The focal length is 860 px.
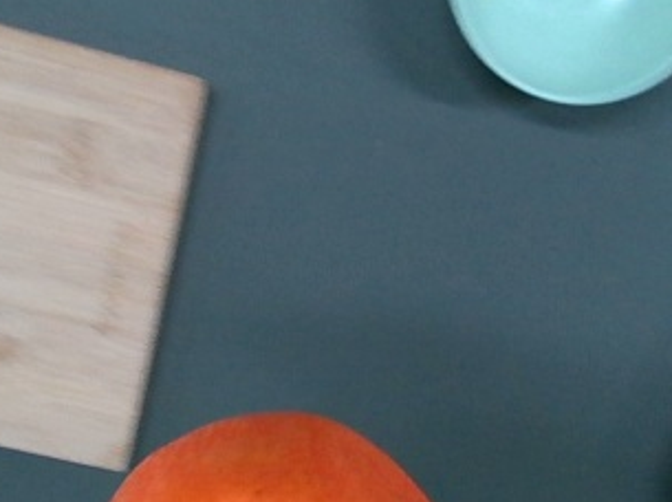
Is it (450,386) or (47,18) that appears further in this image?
(450,386)

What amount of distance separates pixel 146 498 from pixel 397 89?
36.7 centimetres

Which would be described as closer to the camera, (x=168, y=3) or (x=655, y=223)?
(x=168, y=3)

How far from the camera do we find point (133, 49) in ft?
1.512

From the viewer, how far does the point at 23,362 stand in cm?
48.9

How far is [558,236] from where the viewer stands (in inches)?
19.49

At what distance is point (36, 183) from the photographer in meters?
0.463

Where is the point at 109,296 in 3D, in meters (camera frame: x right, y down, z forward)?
(-0.128, 0.026, 0.480)

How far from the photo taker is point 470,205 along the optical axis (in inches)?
19.24

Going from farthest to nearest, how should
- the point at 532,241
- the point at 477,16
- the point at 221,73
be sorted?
the point at 532,241
the point at 221,73
the point at 477,16

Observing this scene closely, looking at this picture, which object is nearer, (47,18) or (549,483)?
(47,18)

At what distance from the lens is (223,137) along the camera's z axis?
0.474 meters

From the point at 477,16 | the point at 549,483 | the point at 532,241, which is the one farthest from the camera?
the point at 549,483

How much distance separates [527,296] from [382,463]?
1.226ft

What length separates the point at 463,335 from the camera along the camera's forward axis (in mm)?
508

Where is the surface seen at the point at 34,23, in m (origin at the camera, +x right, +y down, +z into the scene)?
(-0.159, -0.120, 0.455)

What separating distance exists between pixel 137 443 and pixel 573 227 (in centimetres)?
29.1

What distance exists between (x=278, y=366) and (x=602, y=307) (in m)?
0.196

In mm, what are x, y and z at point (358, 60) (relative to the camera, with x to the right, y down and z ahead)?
(12, -102, 467)

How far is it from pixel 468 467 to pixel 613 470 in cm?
9.3

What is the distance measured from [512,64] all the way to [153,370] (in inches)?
10.49

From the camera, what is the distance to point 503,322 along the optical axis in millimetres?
507

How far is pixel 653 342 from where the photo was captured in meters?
0.513
